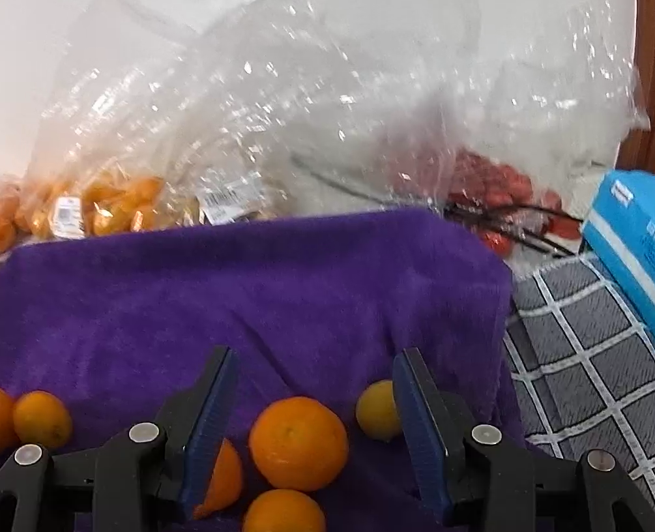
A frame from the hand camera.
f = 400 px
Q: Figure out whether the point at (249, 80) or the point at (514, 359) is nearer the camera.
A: The point at (514, 359)
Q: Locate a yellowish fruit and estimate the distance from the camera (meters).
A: (377, 416), 0.16m
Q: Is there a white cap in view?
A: No
